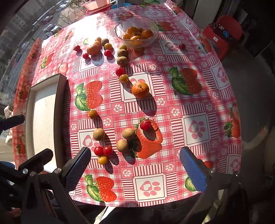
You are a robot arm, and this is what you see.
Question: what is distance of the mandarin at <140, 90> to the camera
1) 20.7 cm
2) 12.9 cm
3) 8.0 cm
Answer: 1

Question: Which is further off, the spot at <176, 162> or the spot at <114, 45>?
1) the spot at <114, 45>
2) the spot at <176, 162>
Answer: 1

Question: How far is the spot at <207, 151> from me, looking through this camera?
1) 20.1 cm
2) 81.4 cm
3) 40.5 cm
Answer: 1

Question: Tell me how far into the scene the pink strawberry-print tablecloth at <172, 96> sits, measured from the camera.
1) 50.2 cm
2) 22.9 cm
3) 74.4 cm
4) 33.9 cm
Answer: 2

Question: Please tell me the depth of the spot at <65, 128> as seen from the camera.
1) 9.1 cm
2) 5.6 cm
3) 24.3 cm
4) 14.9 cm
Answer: 3

